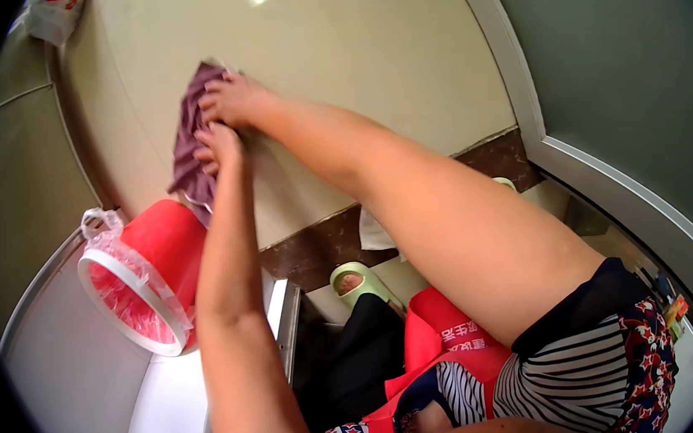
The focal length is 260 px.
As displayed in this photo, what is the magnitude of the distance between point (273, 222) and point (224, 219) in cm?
25.0

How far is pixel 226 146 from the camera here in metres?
0.351

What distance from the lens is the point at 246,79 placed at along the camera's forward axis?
360mm

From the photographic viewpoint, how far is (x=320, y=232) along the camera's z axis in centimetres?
55.3

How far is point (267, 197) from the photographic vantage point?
52.0 centimetres

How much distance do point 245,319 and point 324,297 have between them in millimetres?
411

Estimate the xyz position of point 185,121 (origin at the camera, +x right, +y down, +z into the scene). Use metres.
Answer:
(-0.321, -0.181, 0.408)

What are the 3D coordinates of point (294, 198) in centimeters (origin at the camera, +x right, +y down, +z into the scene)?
(-10.7, -3.6, 51.6)

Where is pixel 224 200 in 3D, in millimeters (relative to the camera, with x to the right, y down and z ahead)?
(-164, -20, 316)

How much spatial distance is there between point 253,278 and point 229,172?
152 mm

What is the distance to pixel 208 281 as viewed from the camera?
0.257m

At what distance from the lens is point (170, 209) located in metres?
0.476

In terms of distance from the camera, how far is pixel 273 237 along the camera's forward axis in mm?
570

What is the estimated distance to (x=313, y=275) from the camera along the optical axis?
2.032 ft

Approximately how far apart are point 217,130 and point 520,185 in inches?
25.75

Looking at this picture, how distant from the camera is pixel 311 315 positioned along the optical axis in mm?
700
